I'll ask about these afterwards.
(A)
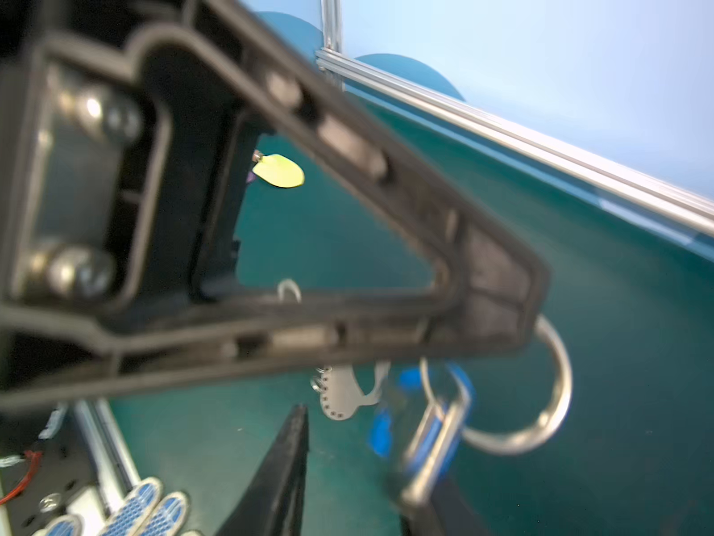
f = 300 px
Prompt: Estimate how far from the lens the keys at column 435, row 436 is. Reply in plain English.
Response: The keys at column 435, row 436 sit 66 millimeters from the camera.

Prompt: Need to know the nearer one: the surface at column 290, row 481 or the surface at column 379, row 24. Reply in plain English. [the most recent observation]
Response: Of the surface at column 290, row 481 and the surface at column 379, row 24, the shallower in depth is the surface at column 290, row 481.

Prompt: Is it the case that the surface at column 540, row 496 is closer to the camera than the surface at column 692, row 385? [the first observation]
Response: Yes.

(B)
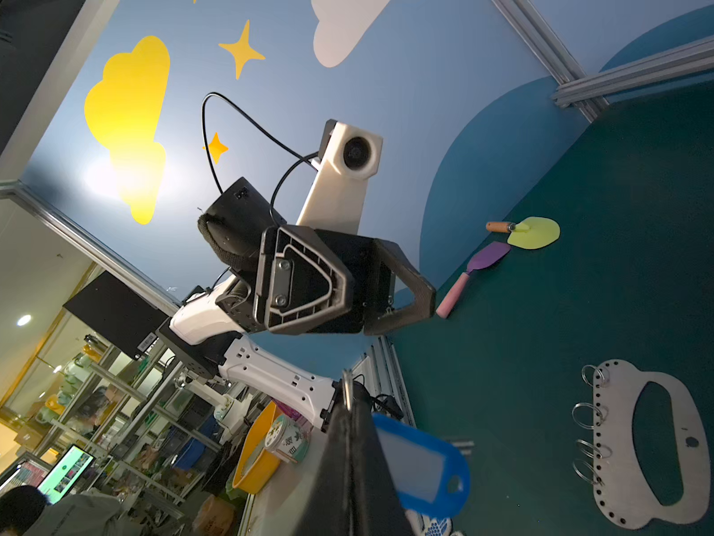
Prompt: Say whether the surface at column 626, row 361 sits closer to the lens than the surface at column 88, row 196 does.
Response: Yes.

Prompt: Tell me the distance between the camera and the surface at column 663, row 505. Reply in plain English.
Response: The camera sees the surface at column 663, row 505 at a depth of 276 millimeters.

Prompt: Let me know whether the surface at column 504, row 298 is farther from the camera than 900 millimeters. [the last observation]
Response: No.

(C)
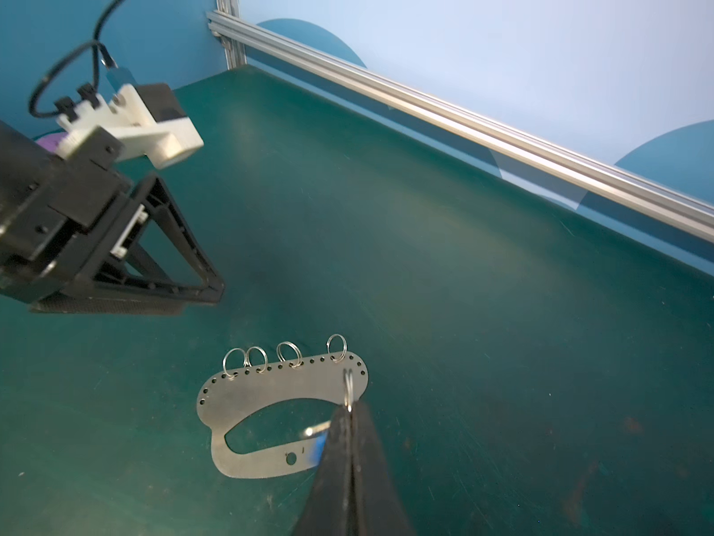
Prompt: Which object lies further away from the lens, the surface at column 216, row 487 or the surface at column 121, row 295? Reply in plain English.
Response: Between the surface at column 121, row 295 and the surface at column 216, row 487, the one that lies farther from the camera is the surface at column 216, row 487.

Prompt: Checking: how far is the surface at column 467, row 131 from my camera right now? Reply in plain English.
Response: By my estimate, the surface at column 467, row 131 is 462 millimeters from the camera.

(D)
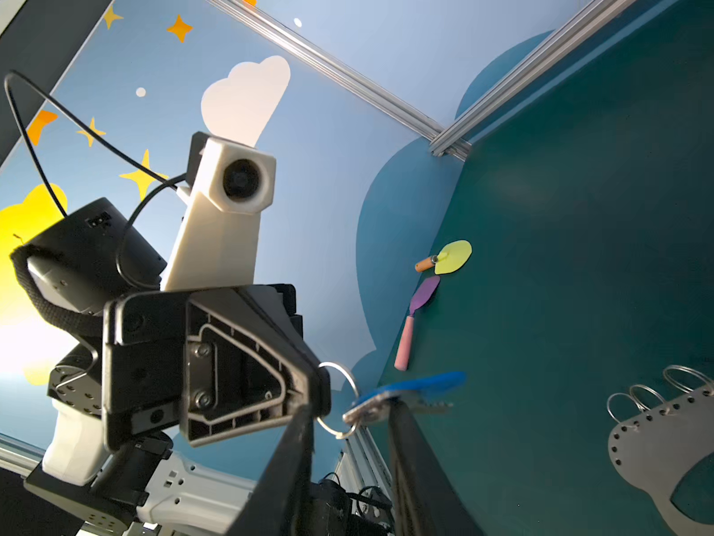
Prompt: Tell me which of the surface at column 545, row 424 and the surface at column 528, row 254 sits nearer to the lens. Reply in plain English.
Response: Out of the surface at column 545, row 424 and the surface at column 528, row 254, closest to the camera is the surface at column 545, row 424.

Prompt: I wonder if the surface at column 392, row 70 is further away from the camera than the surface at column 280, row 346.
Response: Yes.

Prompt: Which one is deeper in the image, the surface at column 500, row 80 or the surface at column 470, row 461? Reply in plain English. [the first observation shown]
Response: Of the surface at column 470, row 461 and the surface at column 500, row 80, the one with the larger depth is the surface at column 500, row 80.

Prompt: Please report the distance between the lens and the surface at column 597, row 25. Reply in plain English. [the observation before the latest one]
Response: By my estimate, the surface at column 597, row 25 is 354 millimeters from the camera.

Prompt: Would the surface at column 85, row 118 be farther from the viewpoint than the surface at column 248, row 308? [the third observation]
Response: No.

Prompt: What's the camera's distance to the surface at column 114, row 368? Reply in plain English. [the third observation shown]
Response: The distance between the lens and the surface at column 114, row 368 is 268 millimeters.

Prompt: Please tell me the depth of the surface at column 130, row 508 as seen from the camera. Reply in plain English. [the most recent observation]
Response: The distance between the lens and the surface at column 130, row 508 is 362 millimeters.

